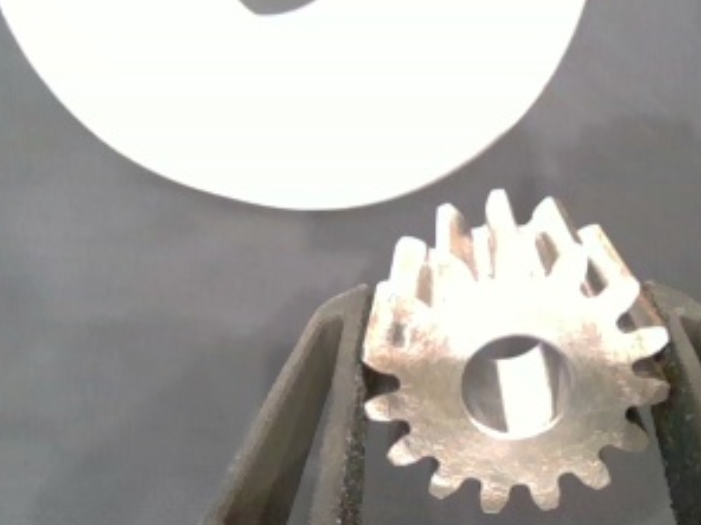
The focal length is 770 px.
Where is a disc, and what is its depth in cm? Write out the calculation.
Position in the image: (114, 62)
Edges: (31, 65), (557, 65)
Size in the image = 557 - 31 = 526 px
Actual size ≈ 13.0 cm
Depth = focal length × actual size / size in the image = 770 × 13.0 / 526 = 19.0 cm
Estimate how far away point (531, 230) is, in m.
0.108
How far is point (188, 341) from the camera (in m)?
0.213
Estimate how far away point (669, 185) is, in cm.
19.7
